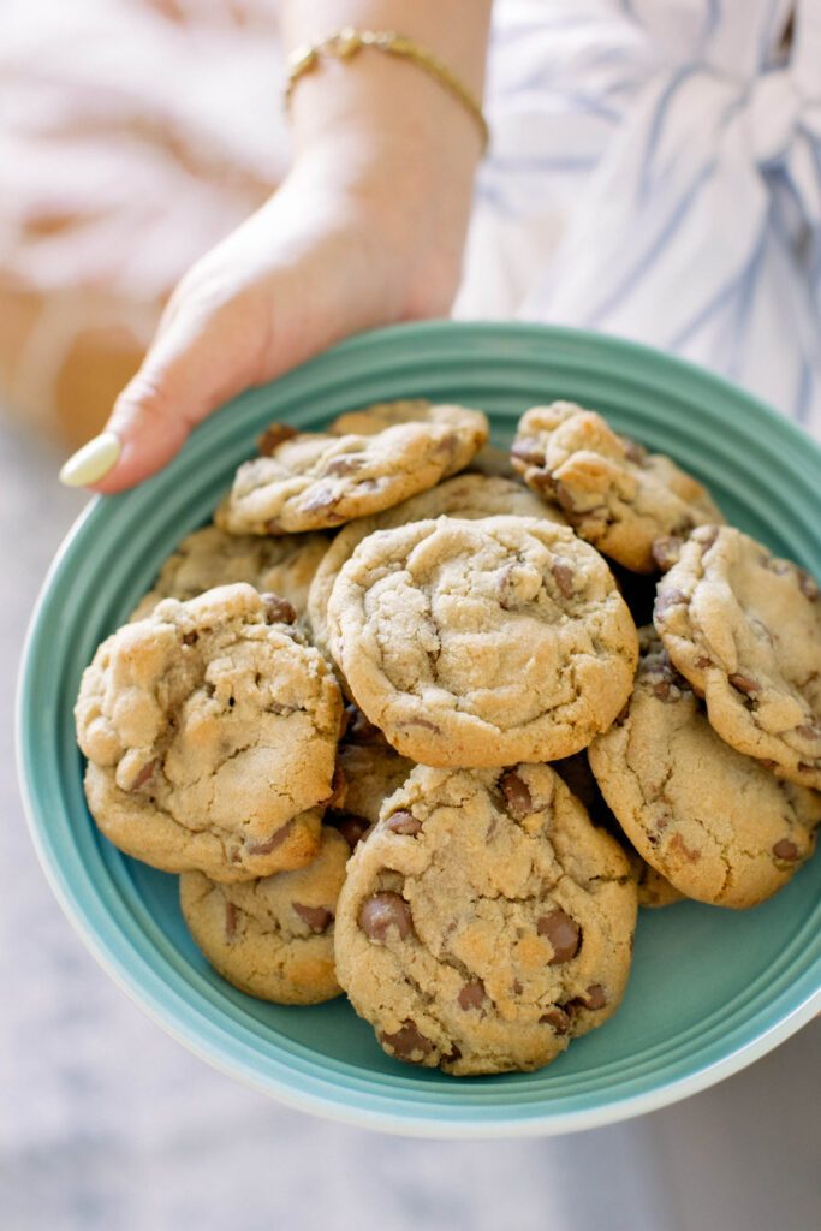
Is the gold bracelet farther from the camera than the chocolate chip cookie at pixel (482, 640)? yes
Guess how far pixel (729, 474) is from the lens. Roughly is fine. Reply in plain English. It's about 44 centimeters away.
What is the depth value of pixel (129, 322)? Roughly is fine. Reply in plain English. The camera is 61 centimeters from pixel (129, 322).
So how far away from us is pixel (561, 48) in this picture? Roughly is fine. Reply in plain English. Roughly 58 centimeters.
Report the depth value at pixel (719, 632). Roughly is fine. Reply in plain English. I'd estimate 37 centimeters.
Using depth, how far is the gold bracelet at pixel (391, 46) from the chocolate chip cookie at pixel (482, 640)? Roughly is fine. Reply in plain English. I get 25 centimeters.
